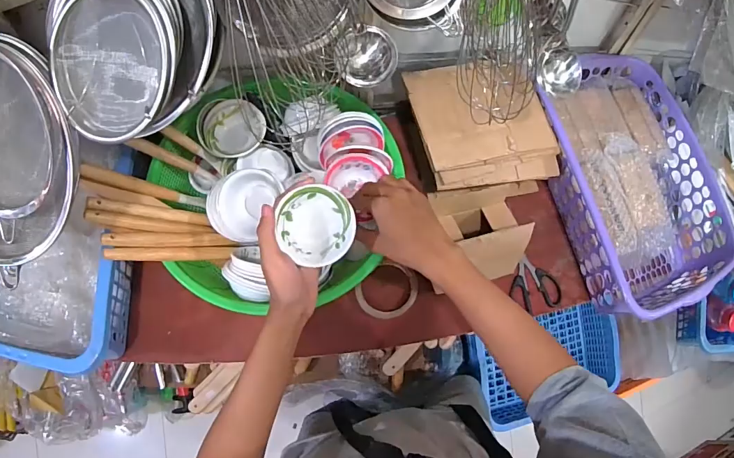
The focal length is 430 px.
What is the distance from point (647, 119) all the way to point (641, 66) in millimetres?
107

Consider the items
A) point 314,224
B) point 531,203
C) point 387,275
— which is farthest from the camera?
point 531,203

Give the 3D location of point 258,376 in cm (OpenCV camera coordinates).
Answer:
(-10.7, 15.6, 41.6)

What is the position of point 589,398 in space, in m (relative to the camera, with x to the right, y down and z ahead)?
(0.216, 0.168, 0.351)

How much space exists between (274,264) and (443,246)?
0.603ft

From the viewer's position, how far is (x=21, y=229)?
1.063 ft

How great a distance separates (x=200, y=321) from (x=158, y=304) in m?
0.07

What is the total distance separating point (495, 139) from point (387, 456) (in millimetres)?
428

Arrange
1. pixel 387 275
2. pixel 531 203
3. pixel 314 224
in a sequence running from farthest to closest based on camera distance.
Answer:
pixel 531 203, pixel 387 275, pixel 314 224

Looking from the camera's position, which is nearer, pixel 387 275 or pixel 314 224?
pixel 314 224

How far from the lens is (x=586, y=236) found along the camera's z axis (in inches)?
24.40

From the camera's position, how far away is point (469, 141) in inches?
22.53

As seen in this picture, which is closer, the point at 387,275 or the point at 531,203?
the point at 387,275

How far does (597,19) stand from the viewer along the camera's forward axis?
2.096ft

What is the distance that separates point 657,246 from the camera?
1.961 feet

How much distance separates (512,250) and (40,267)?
703mm

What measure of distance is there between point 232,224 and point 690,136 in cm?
80.3

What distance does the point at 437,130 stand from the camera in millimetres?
574

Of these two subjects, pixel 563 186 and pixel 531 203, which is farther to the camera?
pixel 531 203

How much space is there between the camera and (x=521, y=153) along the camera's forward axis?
584 millimetres

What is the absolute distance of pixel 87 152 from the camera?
0.51 m

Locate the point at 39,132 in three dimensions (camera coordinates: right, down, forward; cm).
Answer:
(-28.9, -7.7, 29.2)

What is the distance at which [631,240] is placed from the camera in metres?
0.58
